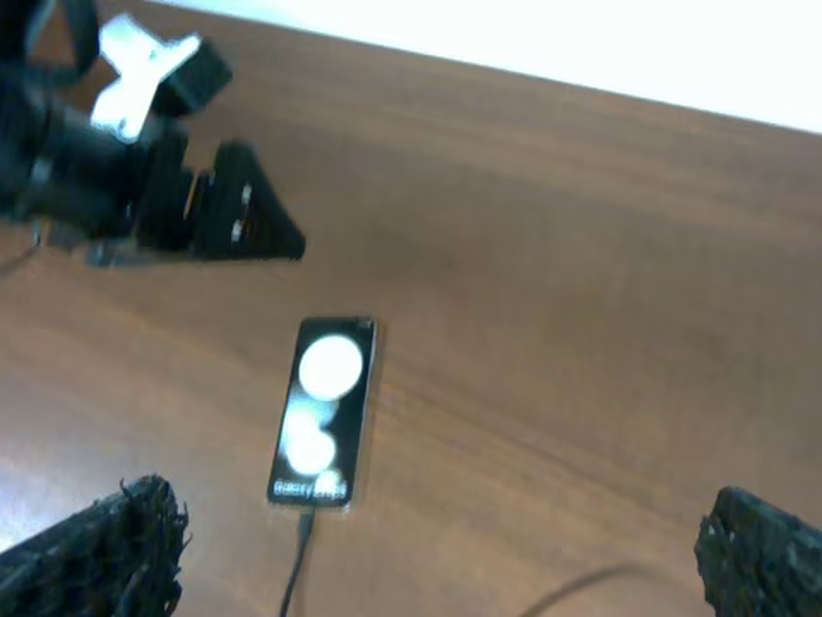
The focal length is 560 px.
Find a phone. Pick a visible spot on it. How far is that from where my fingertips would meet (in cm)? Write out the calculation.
Where the fingertips would meet: at (446, 511), depth: about 9.5 cm
Phone: at (317, 456), depth: about 45.3 cm
Forward = object depth - fingertip depth = 45.3 - 9.5 = 35.8 cm
Right of the fingertips: about -10.6 cm
Down from the fingertips: about 8.8 cm
Straight-line distance = sqrt(forward^2 + right^2 + down^2) = sqrt(35.8^2 + (-10.6)^2 + 8.8^2) = 38.4 cm
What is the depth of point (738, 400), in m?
0.436
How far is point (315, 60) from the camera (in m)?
0.713
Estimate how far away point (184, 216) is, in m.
0.286
